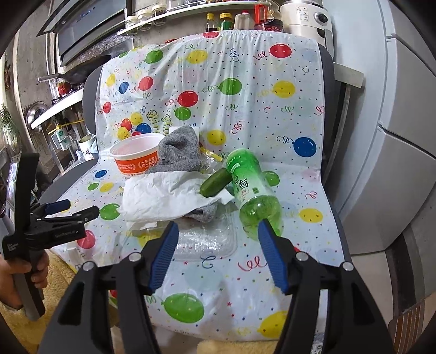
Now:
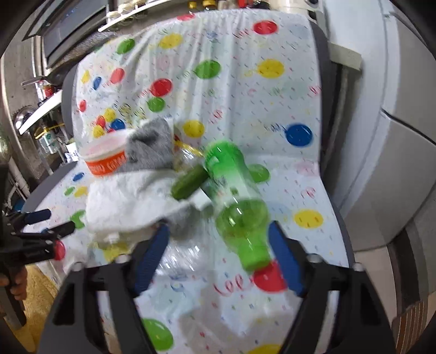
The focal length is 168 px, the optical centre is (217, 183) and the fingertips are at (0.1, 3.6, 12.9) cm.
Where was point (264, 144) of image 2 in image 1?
[276, 154]
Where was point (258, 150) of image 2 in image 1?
[271, 159]
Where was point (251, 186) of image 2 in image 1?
[267, 187]
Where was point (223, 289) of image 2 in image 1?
[246, 267]
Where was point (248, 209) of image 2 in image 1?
[265, 205]
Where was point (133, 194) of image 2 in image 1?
[168, 190]
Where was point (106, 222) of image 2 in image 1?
[146, 213]
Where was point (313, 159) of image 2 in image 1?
[316, 167]
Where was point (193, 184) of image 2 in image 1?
[220, 184]
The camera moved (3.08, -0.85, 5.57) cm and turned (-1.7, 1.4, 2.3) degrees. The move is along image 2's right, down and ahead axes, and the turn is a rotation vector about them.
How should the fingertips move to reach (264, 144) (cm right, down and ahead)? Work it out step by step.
Same point in image 1: (276, 154)
Lens distortion: small
Corrected for the turn = (276, 154) rotated by (1.7, -1.4, -2.3) degrees = (270, 147)
Shift in x = 270 - 264 = 6 px, too small to triangulate
Estimated depth ≈ 30.2 cm
Right of the camera ≈ 8.8 cm
Down from the camera ≈ -7.4 cm
From the fingertips = (right, down, depth) - fingertips = (8.8, -7.4, 30.2) - (0.1, 3.6, 12.9) = (8.7, -11.0, 17.3) cm
Between the fingers? no
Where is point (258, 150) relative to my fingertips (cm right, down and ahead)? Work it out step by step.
Same point in image 1: (271, 159)
Lens distortion: small
Corrected for the turn = (271, 159) rotated by (1.7, -1.4, -2.3) degrees = (266, 152)
Shift in x = 266 - 258 = 8 px, too small to triangulate
Estimated depth ≈ 30.9 cm
Right of the camera ≈ 7.8 cm
Down from the camera ≈ -6.3 cm
From the fingertips = (right, down, depth) - fingertips = (7.8, -6.3, 30.9) - (0.1, 3.6, 12.9) = (7.7, -9.9, 18.0) cm
Between the fingers? no
